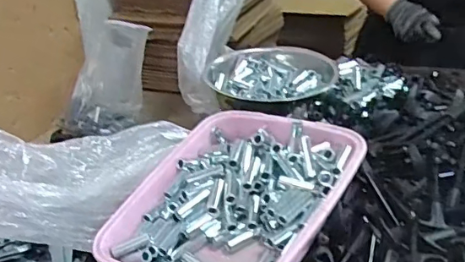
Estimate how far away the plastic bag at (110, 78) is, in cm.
110.9
